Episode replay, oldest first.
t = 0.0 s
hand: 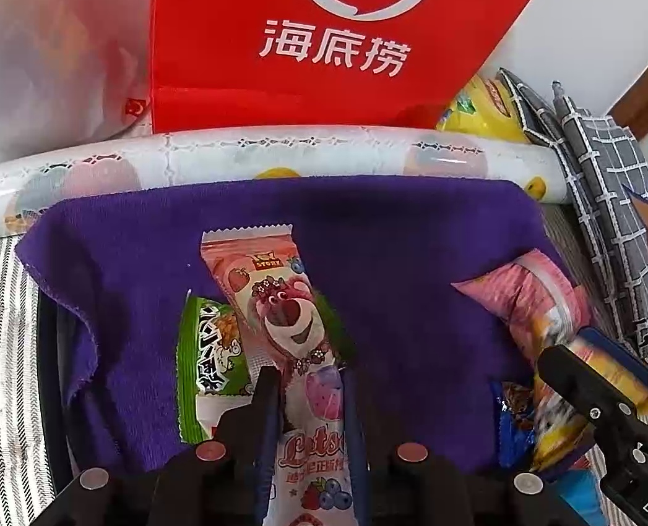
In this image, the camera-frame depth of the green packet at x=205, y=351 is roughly 15.0 cm.
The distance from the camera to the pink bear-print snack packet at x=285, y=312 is 11.2 cm.
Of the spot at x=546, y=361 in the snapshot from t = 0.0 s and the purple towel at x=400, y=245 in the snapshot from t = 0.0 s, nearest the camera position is the spot at x=546, y=361 in the snapshot from t = 0.0 s.
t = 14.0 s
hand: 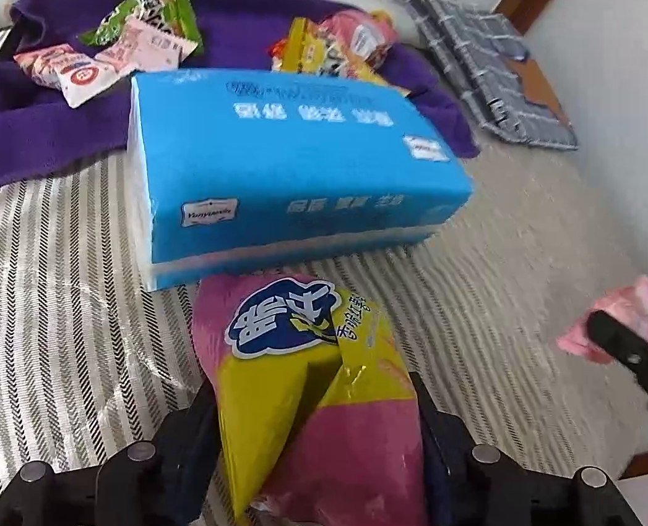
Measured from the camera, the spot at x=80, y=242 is 14.9 cm away.
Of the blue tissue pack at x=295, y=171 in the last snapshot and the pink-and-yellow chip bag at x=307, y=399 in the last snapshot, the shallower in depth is the pink-and-yellow chip bag.
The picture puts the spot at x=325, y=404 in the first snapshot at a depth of 10.5 cm.
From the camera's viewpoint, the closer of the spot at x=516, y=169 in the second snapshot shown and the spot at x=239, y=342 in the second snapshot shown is the spot at x=239, y=342 in the second snapshot shown.
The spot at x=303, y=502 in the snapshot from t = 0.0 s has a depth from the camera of 10.0 cm.
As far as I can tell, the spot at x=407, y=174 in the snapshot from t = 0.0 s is 24.4 cm from the camera.
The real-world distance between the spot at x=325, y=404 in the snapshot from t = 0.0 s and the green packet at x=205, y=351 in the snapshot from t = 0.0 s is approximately 6.8 cm.
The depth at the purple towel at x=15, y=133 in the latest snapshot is 13.0 cm.
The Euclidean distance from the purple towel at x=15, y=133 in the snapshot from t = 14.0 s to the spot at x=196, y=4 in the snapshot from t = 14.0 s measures 23.9 cm.
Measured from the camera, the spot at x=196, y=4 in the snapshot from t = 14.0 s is 28.4 cm away.
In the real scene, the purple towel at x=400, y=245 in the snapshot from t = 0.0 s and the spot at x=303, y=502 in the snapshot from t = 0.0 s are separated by 18.0 cm, point to point.
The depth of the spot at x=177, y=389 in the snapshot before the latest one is 16.4 cm.
